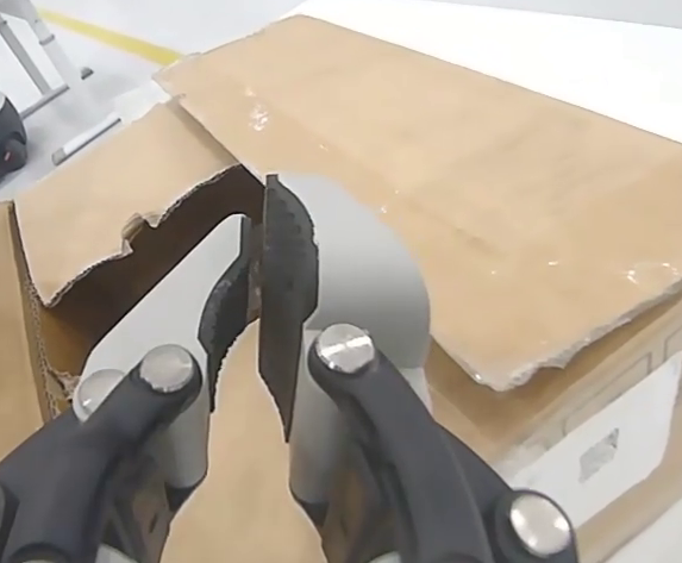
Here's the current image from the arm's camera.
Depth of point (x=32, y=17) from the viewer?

181 centimetres.

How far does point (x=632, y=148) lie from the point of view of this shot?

20 centimetres.

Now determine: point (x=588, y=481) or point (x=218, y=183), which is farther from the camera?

Point (x=218, y=183).

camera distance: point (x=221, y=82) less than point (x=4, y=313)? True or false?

False.

